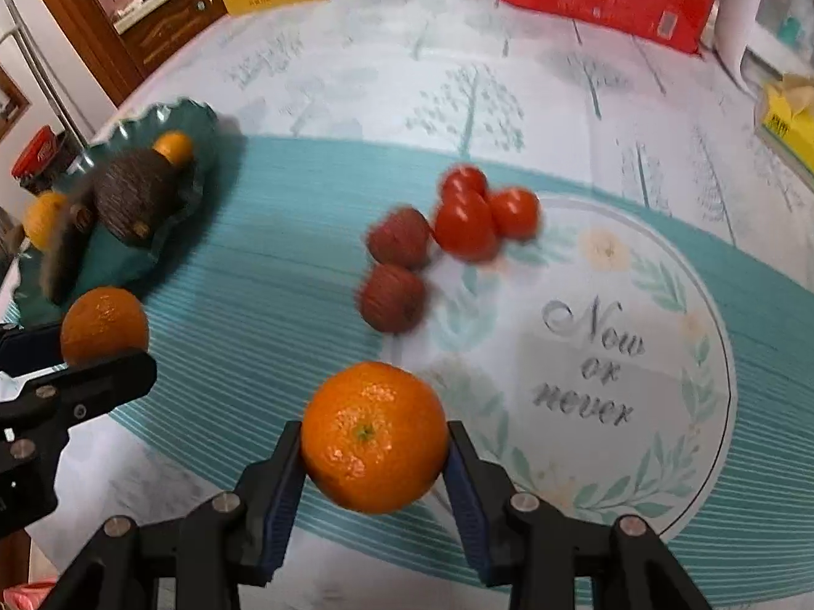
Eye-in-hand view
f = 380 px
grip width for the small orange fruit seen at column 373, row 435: 4 centimetres
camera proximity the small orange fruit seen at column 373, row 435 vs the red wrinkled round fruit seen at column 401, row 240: the small orange fruit
